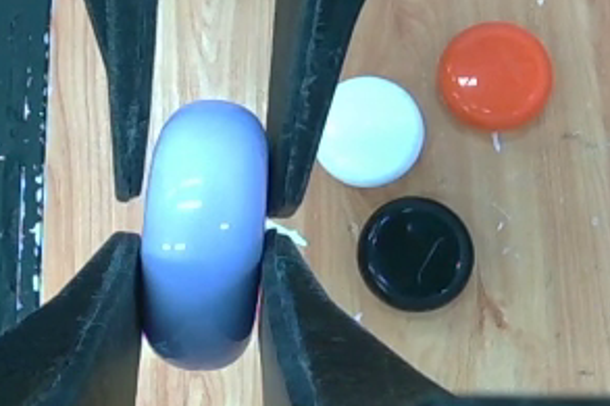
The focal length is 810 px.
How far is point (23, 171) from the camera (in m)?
0.39
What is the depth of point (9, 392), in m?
0.08
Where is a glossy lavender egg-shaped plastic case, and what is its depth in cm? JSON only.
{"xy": [205, 225], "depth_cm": 12.8}
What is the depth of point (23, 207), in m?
0.39
